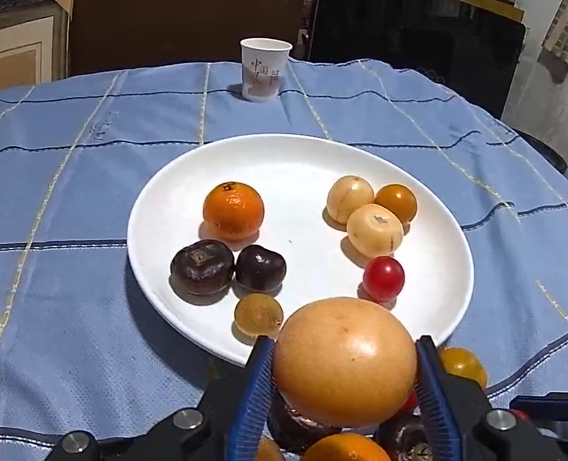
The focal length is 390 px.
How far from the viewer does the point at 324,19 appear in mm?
1209

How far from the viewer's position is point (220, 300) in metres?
0.249

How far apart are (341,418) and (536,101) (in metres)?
1.897

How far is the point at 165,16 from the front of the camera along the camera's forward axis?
1126mm

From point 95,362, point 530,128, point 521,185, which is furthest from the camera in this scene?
point 530,128

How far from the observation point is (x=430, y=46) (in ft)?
4.386

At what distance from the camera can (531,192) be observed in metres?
0.426

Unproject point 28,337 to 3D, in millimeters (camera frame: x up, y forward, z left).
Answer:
(-67, 213, 176)

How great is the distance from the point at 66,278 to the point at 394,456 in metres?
0.250

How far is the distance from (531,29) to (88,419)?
80.34 inches

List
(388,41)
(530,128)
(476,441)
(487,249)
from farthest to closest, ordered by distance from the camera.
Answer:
1. (530,128)
2. (388,41)
3. (487,249)
4. (476,441)

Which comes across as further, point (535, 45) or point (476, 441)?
point (535, 45)

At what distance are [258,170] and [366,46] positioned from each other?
46.02 inches

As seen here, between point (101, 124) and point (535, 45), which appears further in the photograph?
point (535, 45)

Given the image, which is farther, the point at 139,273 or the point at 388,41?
the point at 388,41

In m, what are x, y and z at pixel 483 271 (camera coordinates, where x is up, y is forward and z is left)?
(-0.036, 0.309, -0.176)

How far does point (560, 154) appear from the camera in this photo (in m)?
1.373

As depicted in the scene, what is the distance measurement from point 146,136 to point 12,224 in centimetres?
19.2

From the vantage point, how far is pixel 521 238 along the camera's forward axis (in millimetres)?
332

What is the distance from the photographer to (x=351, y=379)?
0.096 m

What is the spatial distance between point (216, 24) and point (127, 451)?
4.501ft

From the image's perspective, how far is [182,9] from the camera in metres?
1.133

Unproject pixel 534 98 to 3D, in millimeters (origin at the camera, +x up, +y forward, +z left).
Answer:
(650, 1460, -1145)
